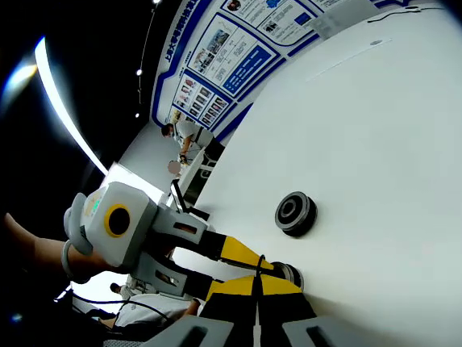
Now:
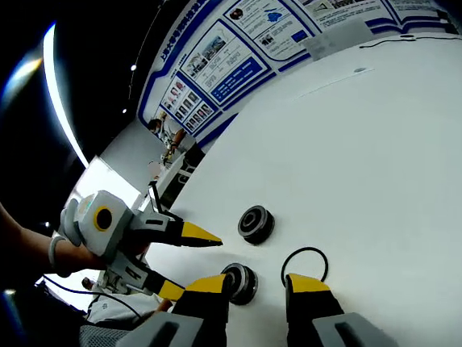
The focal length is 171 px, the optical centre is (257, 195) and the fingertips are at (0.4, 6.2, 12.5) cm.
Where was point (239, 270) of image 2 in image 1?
[282, 270]
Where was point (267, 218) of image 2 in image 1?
[309, 206]
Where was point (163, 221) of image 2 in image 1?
[197, 228]
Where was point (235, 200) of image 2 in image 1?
[266, 190]
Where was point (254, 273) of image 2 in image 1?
[298, 272]
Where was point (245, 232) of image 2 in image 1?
[285, 223]
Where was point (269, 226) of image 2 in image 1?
[313, 215]
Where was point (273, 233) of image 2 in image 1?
[317, 223]
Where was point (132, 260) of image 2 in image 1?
[162, 261]
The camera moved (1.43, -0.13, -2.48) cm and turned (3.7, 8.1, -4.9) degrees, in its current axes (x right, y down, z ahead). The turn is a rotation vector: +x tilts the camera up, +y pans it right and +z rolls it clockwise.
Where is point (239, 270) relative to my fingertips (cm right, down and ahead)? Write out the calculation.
In image 1: (282, 270)
Lens distortion: too large to triangulate
Depth by eye ≈ 15.6 cm
Right of the camera ≈ -1.7 cm
Down from the camera ≈ 7.4 cm
Offset = (right, down, depth) - fingertips = (-1.7, 7.4, 15.6) - (0.4, 6.2, 12.5) = (-2.1, 1.2, 3.1) cm
If I closed now, would that point be between the fingertips? no
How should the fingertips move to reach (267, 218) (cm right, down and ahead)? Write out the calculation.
In image 1: (309, 206)
Lens distortion: too large to triangulate
Depth by eye ≈ 18.4 cm
Right of the camera = (x - centre x) · depth / focal length = (267 - 257) · 18.4 / 171 = 1.1 cm
Down from the camera = (y - centre y) · depth / focal length = (218 - 195) · 18.4 / 171 = 2.5 cm
Offset = (right, down, depth) - fingertips = (1.1, 2.5, 18.4) - (0.4, 6.2, 12.5) = (0.7, -3.7, 5.9) cm
If I closed now, would that point be between the fingertips? no
